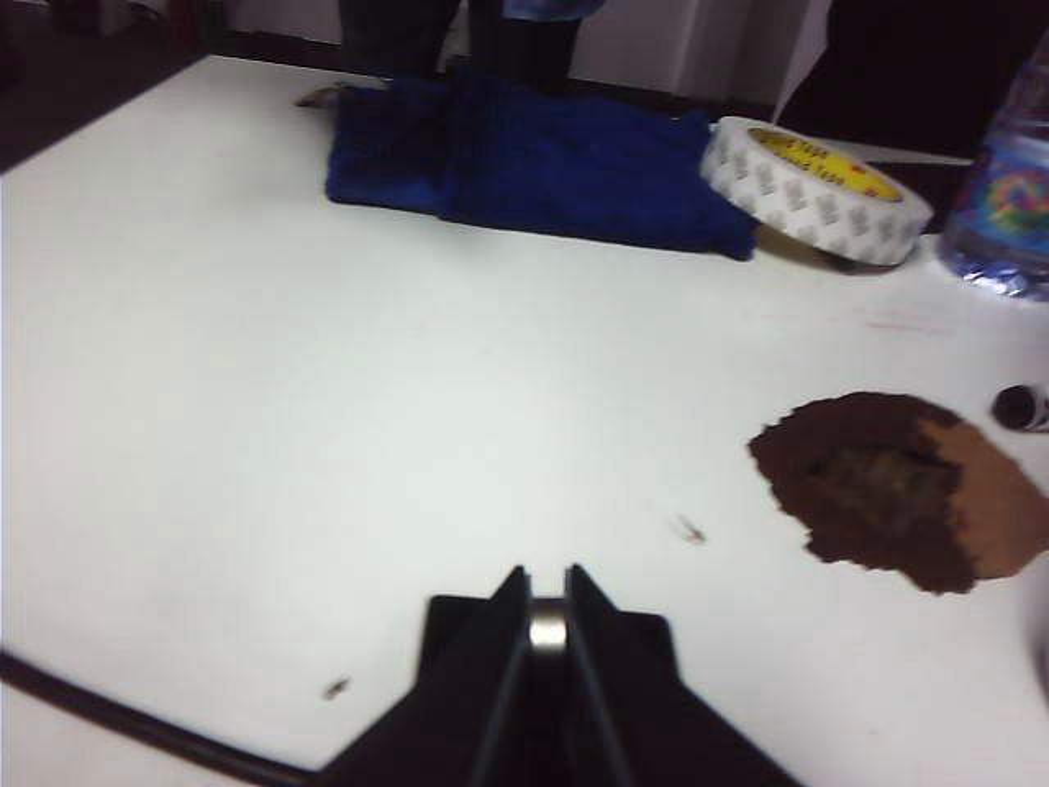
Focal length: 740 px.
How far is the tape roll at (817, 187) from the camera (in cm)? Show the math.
Real size ≈ 11.4 cm
Opposite edges: (709, 144), (918, 243)
Size in pixels = √((918 - 709)² + (243 - 144)²) = 231 px
Distance from the camera = focal length × real size / size in pixels = 740 × 11.4 / 231 = 36.5 cm
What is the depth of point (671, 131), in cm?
44.0
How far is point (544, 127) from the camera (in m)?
0.407
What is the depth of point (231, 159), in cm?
38.2
